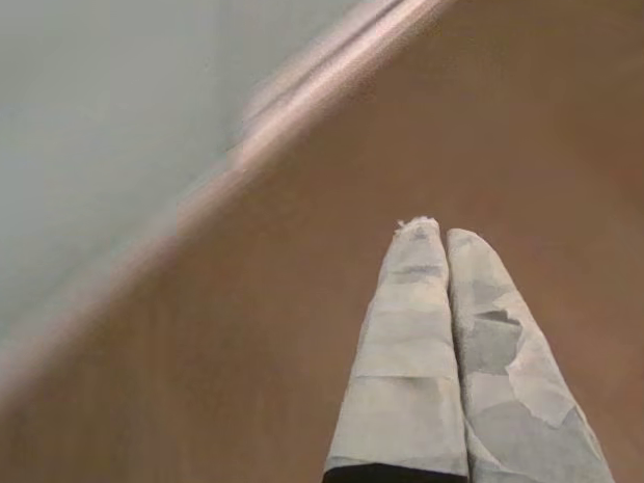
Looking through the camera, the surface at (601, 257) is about 971 mm away.
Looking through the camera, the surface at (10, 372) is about 715 mm away.
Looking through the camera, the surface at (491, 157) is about 998 mm away.
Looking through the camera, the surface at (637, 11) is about 1153 mm away.
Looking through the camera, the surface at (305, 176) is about 916 mm away.
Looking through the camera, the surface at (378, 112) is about 981 mm away.
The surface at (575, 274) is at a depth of 952 mm.
